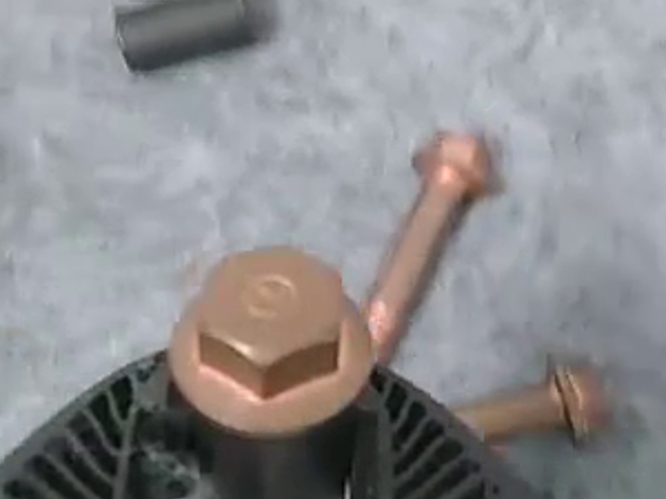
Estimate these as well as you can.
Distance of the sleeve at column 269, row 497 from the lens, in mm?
116 mm.

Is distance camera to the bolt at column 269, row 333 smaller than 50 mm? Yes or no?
No.

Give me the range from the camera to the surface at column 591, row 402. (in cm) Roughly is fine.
21 cm.

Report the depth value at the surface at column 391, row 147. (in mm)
253 mm.

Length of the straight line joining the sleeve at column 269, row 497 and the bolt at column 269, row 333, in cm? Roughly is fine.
2 cm.

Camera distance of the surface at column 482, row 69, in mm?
258 mm.

